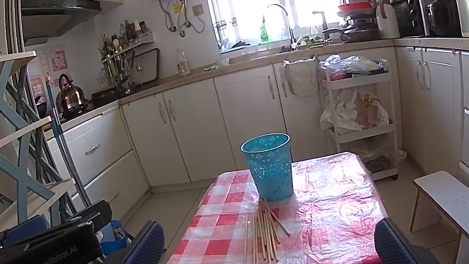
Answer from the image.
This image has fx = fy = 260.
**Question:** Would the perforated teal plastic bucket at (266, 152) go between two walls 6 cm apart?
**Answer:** no

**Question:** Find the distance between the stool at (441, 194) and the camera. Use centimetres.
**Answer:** about 76.6 cm

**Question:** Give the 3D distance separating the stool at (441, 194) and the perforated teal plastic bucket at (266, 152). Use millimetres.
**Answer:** about 650 mm

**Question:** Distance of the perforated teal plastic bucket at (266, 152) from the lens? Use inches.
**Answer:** about 25.4 in

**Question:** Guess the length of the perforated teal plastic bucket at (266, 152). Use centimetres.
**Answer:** about 19.4 cm

